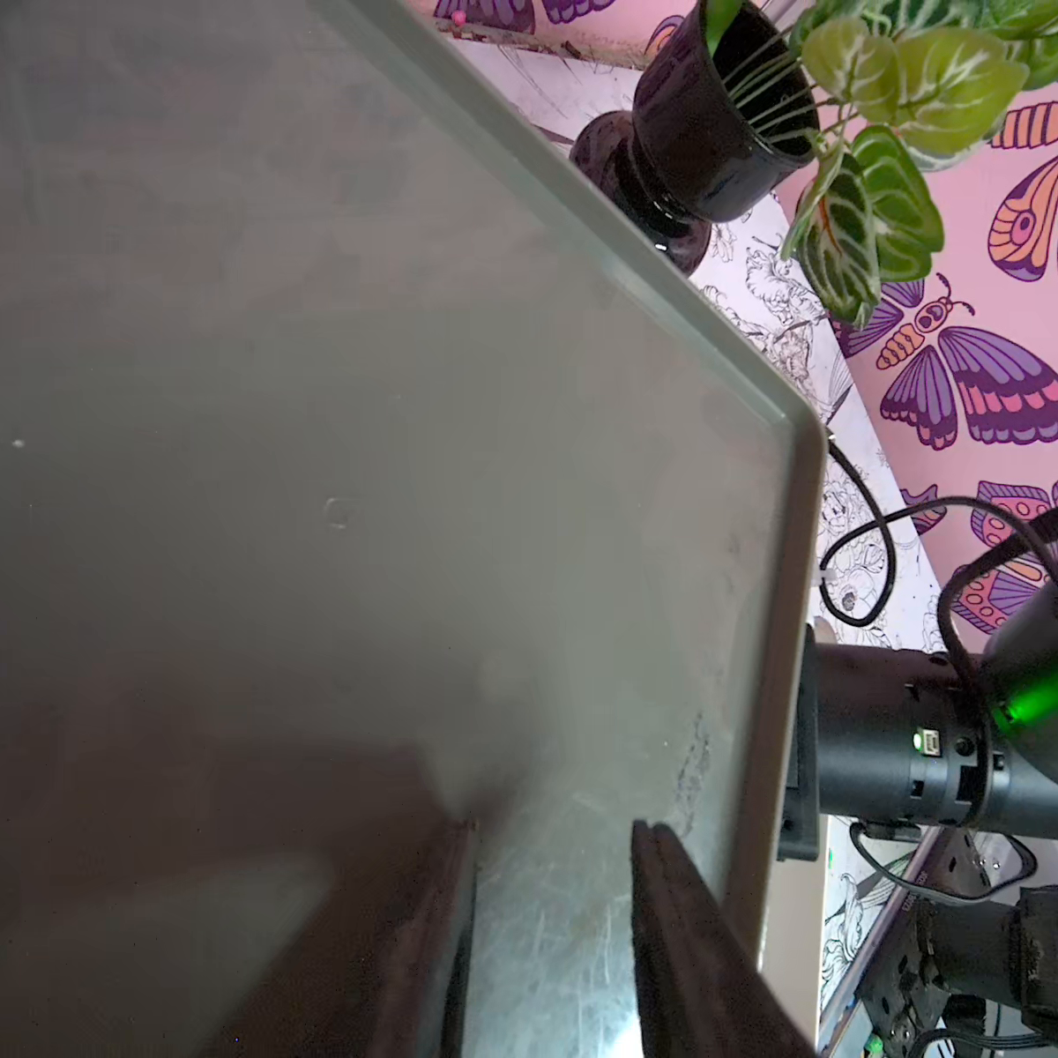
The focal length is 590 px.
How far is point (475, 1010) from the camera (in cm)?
9.6
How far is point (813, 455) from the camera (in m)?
0.18
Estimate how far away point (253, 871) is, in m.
0.08
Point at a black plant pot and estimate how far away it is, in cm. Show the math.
Location: (710, 137)
Endpoints: (647, 67), (772, 191)
Size in pixels = sqrt((772 - 647)**2 + (191 - 67)**2) = 176 px
Actual size ~ 8.7 cm
Depth = focal length * actual size / size in pixels = 590 * 8.7 / 176 = 29.2 cm
